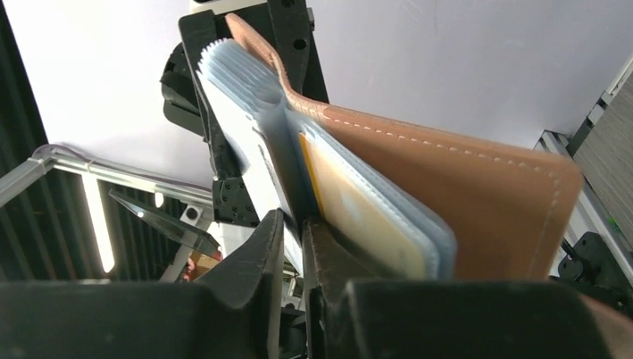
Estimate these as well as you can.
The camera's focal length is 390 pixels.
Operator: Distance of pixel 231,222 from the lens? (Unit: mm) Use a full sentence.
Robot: The range from the camera to pixel 231,222 is 353 millimetres.
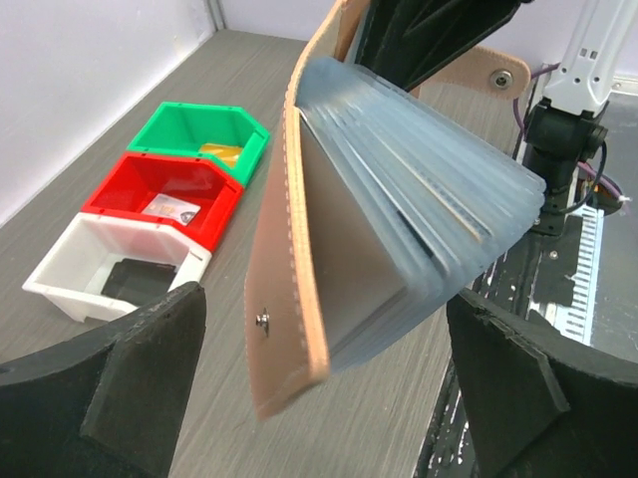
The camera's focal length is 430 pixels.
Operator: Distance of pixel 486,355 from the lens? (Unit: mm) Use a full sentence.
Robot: The range from the camera to pixel 486,355 is 108 millimetres.
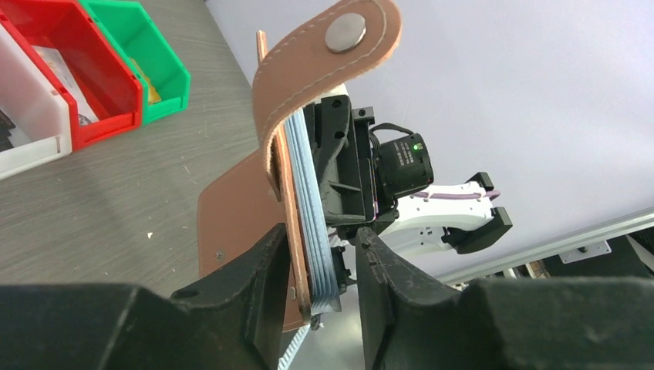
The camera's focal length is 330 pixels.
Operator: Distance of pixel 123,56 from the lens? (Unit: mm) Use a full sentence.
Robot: The range from the camera to pixel 123,56 is 478 millimetres.
